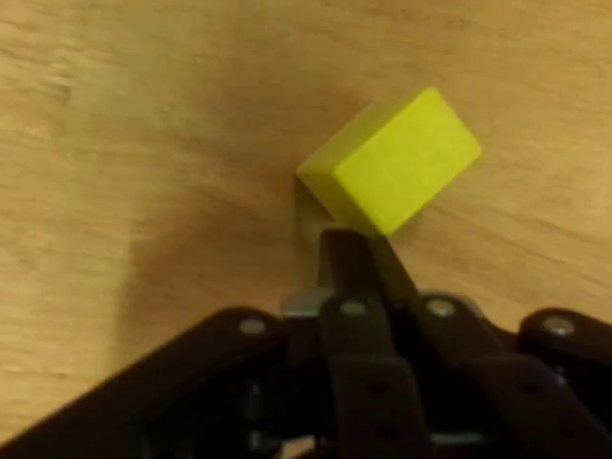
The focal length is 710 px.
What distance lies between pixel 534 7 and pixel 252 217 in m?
0.091

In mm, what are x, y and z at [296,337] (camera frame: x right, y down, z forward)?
(-2, 19, 127)

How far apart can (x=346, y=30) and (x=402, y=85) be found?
20 mm

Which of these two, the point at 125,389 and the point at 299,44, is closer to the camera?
the point at 125,389

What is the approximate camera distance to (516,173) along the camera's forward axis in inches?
7.57

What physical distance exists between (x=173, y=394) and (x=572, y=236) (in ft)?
0.441

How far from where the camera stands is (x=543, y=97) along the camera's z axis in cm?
19.2

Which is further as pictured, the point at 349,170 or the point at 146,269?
the point at 146,269

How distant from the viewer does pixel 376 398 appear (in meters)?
0.096

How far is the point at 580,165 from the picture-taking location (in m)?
0.196

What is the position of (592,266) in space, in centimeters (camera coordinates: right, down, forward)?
(7.7, 1.0, 20.0)

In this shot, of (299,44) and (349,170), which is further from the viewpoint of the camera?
(299,44)

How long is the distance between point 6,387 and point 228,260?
0.063 meters

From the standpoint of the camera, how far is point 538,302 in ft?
0.647

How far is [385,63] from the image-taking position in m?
0.182

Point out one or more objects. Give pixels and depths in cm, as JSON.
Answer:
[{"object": "yellow block", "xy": [389, 170], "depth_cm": 15.2}]

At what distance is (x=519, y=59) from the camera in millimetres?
189

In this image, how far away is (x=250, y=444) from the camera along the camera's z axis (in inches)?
4.84
